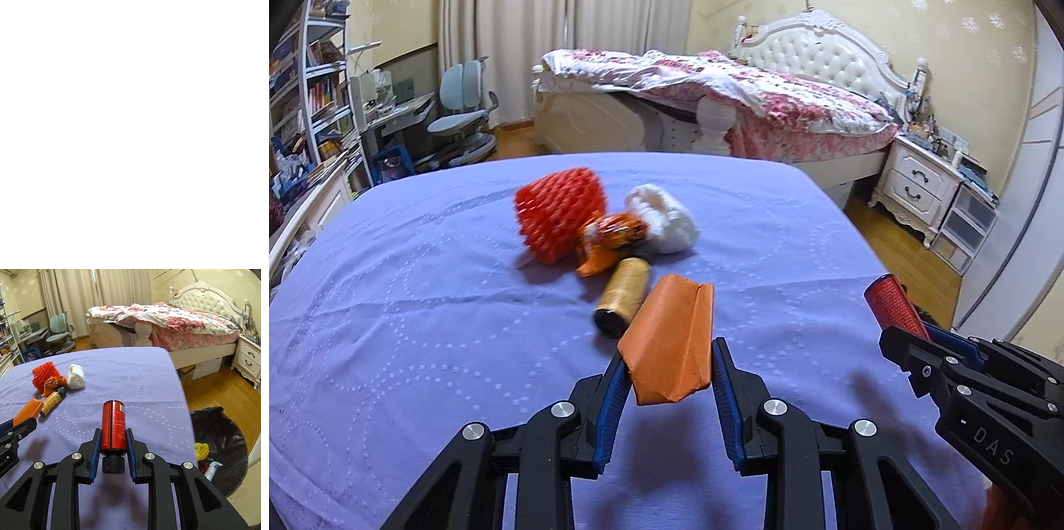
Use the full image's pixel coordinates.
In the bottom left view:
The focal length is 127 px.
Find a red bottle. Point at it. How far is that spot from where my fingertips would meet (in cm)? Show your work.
Where the fingertips would meet: at (115, 436), depth ≈ 12.9 cm
Red bottle: at (113, 427), depth ≈ 11.0 cm
Forward = object depth − fingertip depth = 11.0 − 12.9 = -1.9 cm
Right of the fingertips ≈ -0.1 cm
Down from the fingertips ≈ -1.4 cm
Straight-line distance = √(forward² + right² + down²) = √((-1.9)² + (-0.1)² + (-1.4)²) = 2.4 cm
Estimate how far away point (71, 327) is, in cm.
201.7
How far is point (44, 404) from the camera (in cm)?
20.9
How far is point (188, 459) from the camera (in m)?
0.124
